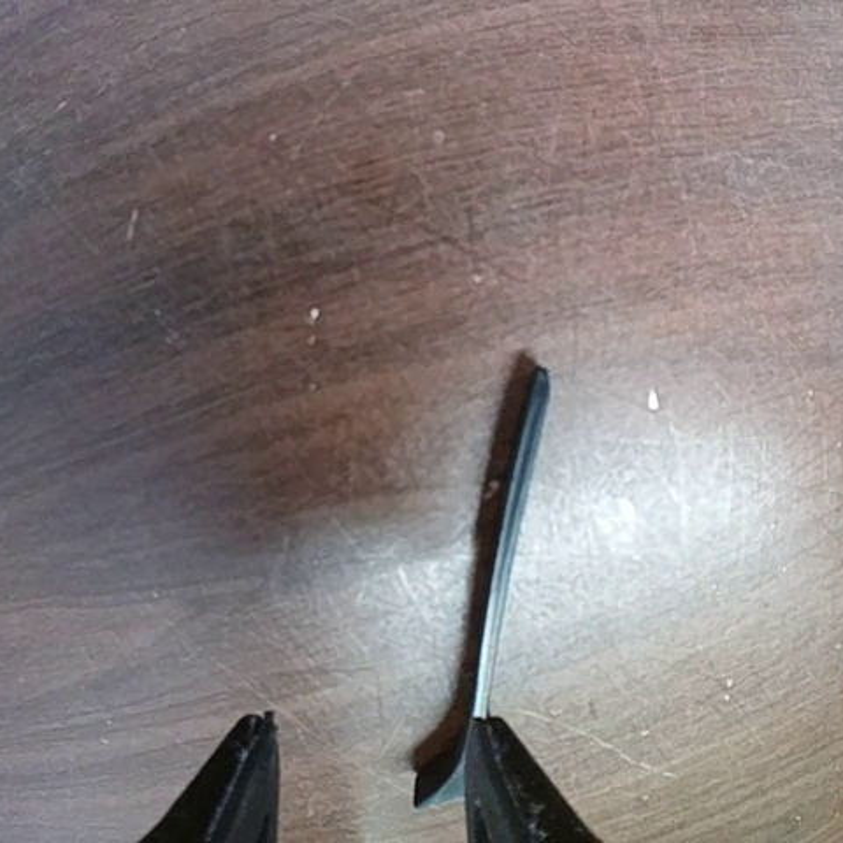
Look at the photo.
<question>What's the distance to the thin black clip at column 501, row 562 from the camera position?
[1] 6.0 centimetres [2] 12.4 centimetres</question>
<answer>2</answer>
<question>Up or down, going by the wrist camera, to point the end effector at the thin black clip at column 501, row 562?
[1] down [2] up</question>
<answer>2</answer>
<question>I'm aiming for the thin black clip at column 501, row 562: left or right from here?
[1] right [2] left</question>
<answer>1</answer>
